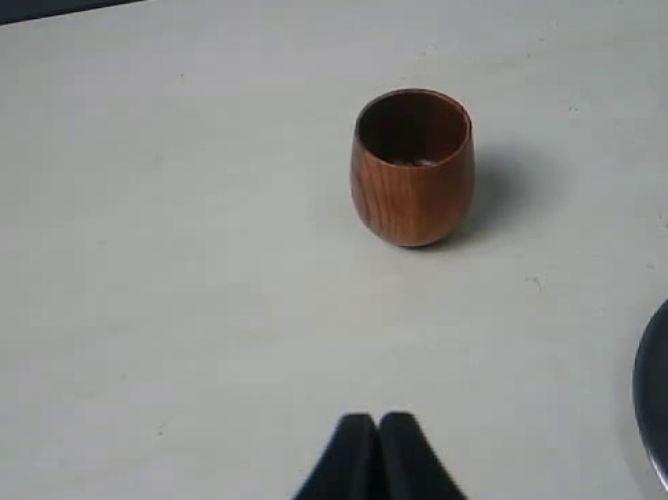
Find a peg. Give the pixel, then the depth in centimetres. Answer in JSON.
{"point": null, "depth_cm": null}
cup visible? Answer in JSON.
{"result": true}
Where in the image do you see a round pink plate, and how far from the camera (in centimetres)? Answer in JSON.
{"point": null, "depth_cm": null}
